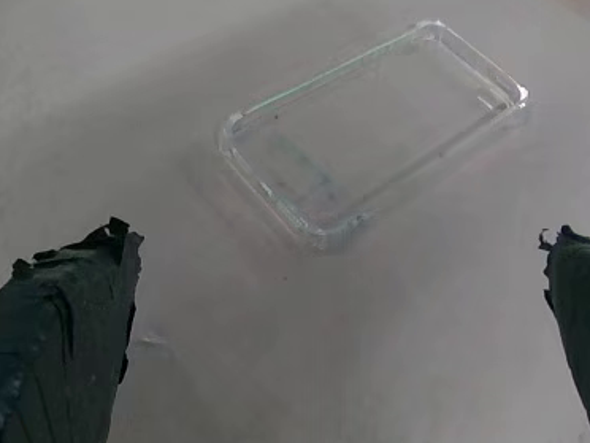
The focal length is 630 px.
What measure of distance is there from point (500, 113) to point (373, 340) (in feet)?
0.38

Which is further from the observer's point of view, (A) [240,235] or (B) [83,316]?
(A) [240,235]

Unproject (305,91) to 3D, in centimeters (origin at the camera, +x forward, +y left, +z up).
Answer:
(24.4, -0.4, 5.1)

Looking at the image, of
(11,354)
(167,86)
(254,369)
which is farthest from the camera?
(167,86)

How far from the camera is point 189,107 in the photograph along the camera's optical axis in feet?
0.77

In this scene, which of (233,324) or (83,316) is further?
(233,324)

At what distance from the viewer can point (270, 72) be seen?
0.25 metres

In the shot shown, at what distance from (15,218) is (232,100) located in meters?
0.09

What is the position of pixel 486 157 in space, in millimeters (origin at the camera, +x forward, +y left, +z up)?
(233, -71, 24)

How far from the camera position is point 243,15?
26.9cm

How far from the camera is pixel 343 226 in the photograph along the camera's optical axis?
209 millimetres

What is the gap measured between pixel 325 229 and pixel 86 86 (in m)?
0.11

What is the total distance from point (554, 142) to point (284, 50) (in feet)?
0.37

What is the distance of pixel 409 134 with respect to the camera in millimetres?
237

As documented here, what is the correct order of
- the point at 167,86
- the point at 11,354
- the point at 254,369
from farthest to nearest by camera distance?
1. the point at 167,86
2. the point at 254,369
3. the point at 11,354

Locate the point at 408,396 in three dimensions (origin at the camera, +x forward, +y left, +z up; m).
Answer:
(0.177, -0.032, -0.049)

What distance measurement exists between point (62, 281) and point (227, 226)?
0.423 feet

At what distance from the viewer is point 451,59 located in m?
0.26

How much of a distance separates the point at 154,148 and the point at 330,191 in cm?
6.4

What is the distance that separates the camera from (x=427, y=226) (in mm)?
213

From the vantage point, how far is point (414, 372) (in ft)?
0.59

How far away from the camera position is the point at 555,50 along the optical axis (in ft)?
0.90
